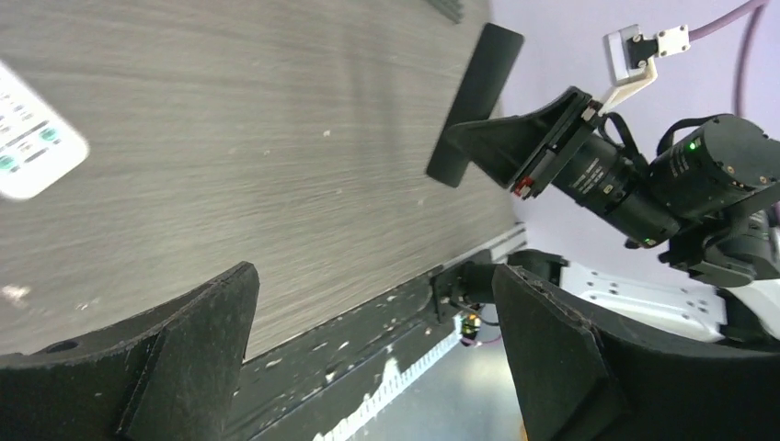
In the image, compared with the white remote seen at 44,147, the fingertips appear lower.
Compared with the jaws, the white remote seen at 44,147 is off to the left.
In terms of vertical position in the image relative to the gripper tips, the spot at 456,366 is further down.
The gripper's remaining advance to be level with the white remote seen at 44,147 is 88 millimeters.
